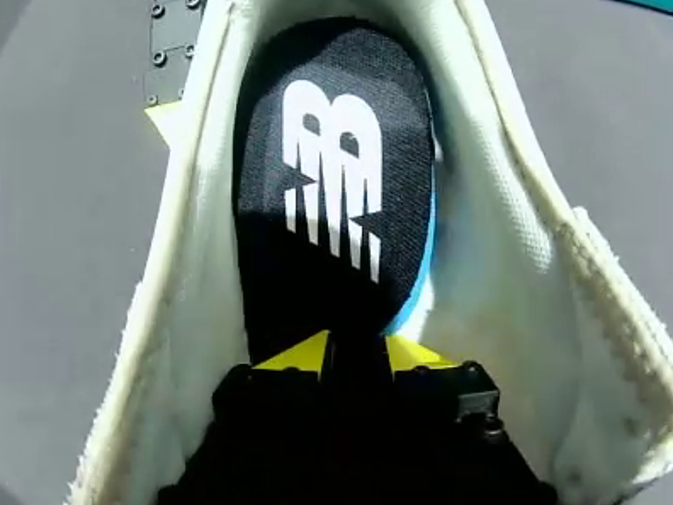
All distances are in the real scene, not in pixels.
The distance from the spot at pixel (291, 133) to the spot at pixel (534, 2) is 21 centimeters.
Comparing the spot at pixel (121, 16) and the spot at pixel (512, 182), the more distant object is the spot at pixel (121, 16).
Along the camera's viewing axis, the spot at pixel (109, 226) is 14 centimeters out.
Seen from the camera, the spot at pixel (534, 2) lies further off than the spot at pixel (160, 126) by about 7 centimeters.
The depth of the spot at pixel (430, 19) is 7 centimeters.
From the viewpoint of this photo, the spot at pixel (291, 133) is 9 centimeters away.
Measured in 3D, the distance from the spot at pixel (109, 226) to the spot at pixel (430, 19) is 15 centimeters.
